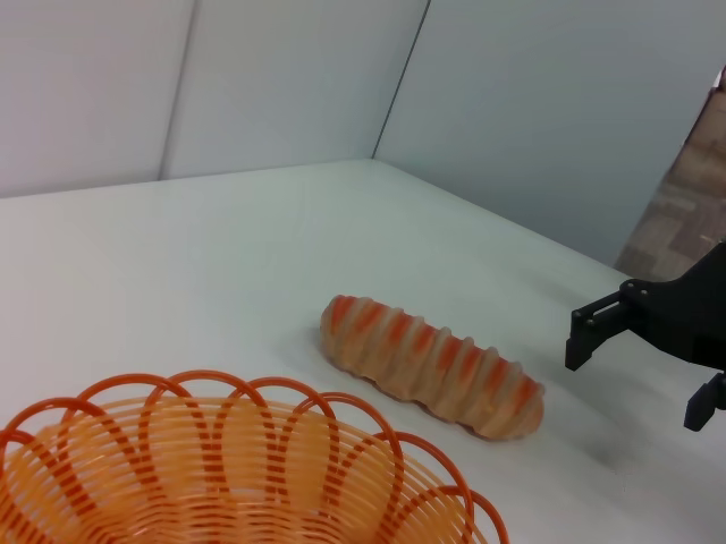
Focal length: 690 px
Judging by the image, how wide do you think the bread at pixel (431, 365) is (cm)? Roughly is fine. 5 centimeters, roughly.
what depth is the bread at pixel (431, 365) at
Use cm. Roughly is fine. Close to 38 centimeters.
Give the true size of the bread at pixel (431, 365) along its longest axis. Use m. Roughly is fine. Approximately 0.14 meters.
